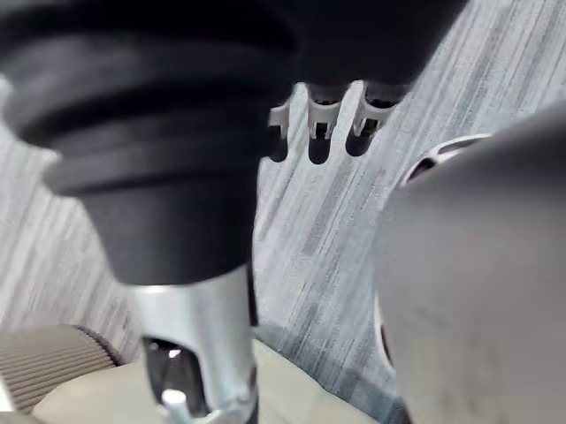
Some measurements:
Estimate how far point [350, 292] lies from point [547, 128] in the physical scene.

0.515 meters

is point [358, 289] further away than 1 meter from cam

no

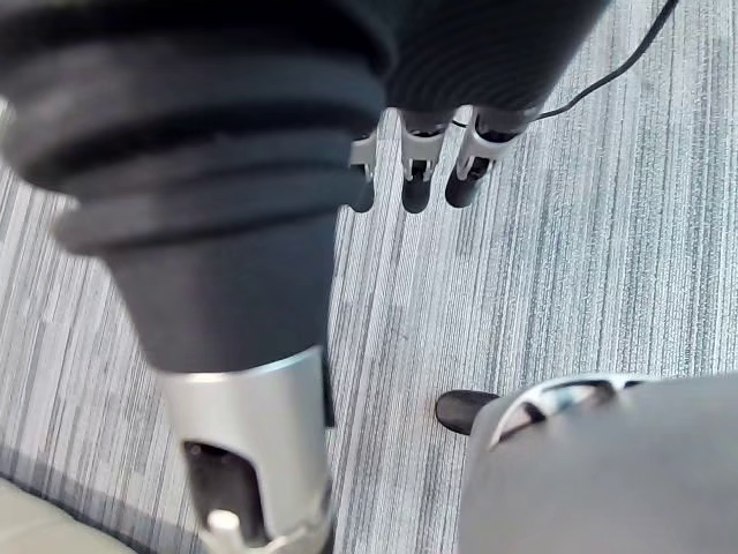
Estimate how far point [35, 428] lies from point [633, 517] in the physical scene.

1.159 meters

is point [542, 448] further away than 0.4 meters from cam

no

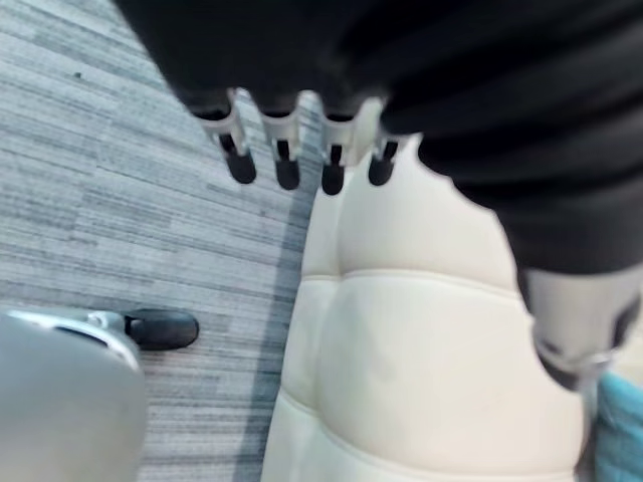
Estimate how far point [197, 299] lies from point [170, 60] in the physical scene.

0.523 meters

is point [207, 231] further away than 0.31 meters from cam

yes

